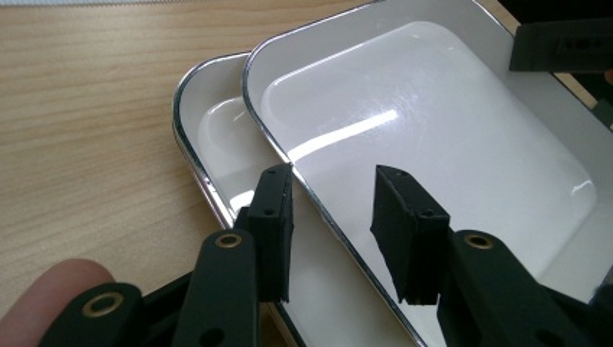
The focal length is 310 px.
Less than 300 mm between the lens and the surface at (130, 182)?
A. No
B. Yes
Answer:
B
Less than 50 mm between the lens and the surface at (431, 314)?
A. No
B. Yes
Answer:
A
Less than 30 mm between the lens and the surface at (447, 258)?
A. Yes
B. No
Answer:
B
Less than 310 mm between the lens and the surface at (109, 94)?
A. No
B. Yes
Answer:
B
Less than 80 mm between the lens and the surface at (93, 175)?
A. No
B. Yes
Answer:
A
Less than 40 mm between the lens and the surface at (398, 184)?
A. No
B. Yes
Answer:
A
